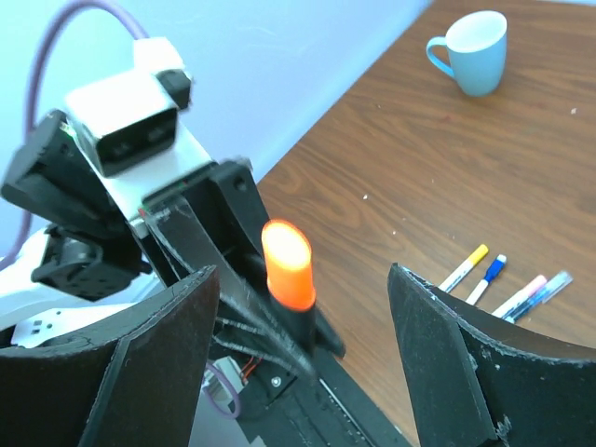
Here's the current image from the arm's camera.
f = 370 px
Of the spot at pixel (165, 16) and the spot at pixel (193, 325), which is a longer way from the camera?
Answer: The spot at pixel (165, 16)
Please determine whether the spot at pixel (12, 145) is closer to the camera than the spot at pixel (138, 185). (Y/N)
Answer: N
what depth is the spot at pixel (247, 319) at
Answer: 19.6 cm
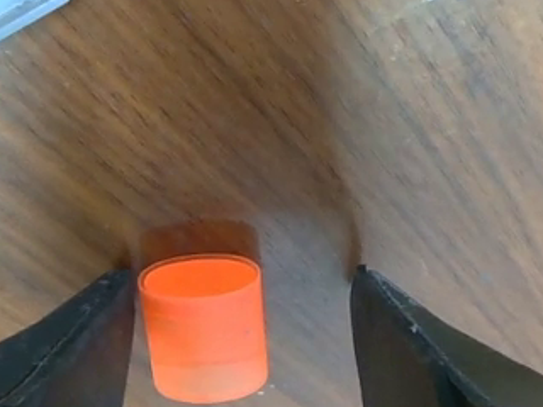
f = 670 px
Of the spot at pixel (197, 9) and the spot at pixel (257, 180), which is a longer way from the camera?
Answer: The spot at pixel (257, 180)
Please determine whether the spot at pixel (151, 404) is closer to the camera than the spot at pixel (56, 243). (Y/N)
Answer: N
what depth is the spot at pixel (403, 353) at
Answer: 9.8 cm
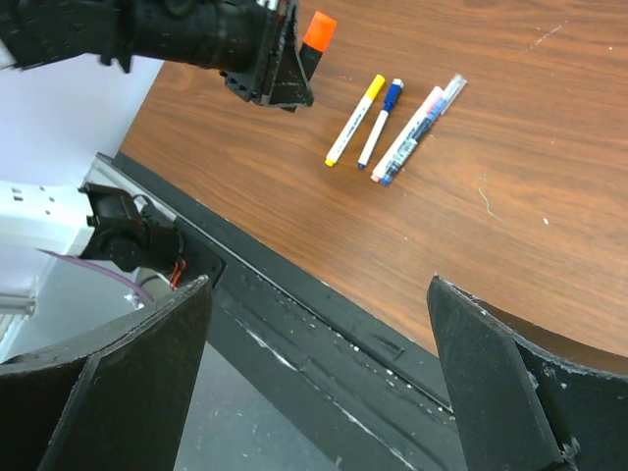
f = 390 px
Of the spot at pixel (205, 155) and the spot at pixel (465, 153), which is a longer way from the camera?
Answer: The spot at pixel (205, 155)
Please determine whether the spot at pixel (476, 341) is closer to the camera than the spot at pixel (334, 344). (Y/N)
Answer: Y
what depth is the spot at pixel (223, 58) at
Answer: 33.9 cm
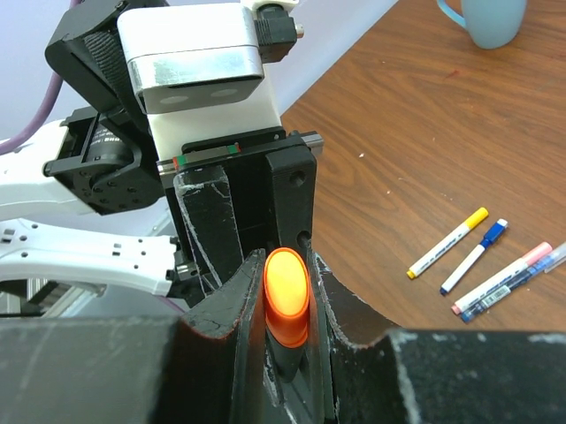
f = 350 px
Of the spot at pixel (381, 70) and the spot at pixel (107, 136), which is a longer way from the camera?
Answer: The spot at pixel (381, 70)
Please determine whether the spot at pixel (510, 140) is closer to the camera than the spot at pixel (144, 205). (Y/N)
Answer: N
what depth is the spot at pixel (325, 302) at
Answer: 9.0 cm
